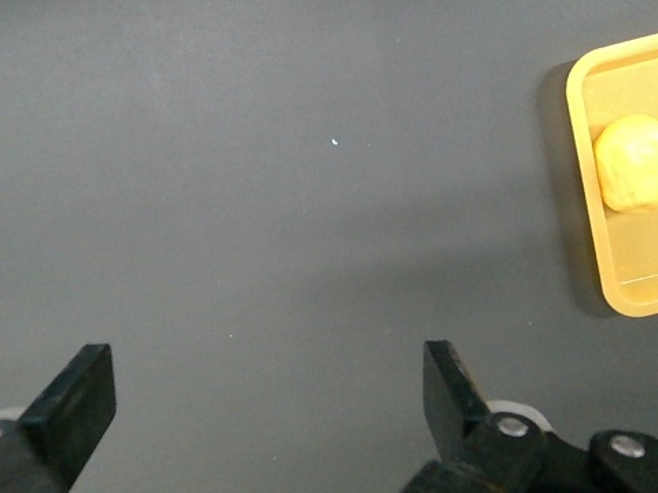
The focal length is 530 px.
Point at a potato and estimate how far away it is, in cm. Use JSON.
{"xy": [632, 164], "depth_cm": 47.4}
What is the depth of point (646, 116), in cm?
51.1
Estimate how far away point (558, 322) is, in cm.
54.0
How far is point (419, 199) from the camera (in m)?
0.525
